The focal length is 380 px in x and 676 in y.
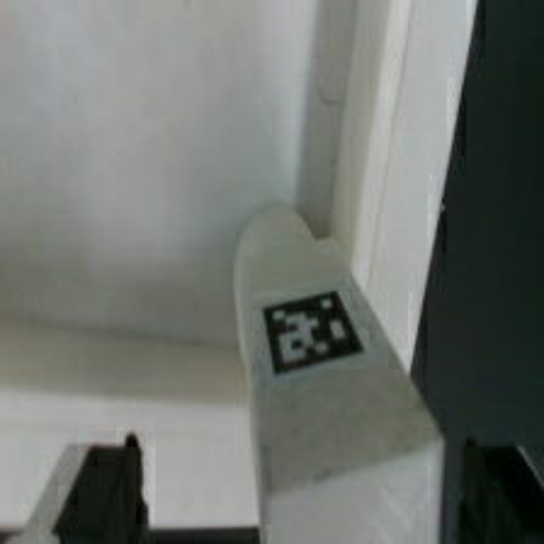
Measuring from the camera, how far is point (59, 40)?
121 mm

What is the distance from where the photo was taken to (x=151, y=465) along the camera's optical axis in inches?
5.00

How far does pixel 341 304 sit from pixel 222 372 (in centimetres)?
5.7

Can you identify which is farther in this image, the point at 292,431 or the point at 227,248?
the point at 227,248

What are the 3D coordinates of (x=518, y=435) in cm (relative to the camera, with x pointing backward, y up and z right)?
(-19.1, -4.7, 12.1)

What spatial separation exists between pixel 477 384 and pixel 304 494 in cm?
14.6

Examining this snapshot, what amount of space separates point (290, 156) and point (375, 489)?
8.7cm

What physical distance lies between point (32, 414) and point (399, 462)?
0.110 m

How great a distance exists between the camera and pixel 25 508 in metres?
0.122

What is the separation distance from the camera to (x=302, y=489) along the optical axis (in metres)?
0.065

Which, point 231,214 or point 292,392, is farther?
point 231,214

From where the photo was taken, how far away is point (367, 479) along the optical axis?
0.219 ft

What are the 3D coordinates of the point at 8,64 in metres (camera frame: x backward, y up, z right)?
(-0.120, 0.036, -0.084)

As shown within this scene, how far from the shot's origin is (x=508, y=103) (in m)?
0.155

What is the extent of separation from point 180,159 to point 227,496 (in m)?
0.068

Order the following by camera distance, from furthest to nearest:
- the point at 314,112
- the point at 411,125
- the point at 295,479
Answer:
the point at 314,112, the point at 411,125, the point at 295,479

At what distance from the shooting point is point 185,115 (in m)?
0.132

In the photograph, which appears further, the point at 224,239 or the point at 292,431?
the point at 224,239

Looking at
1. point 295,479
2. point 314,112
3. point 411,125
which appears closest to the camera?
point 295,479

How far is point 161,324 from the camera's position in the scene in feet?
0.478

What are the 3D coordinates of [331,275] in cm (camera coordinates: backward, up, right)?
(-10.8, -0.1, 1.6)

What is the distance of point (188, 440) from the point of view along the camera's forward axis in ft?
0.421
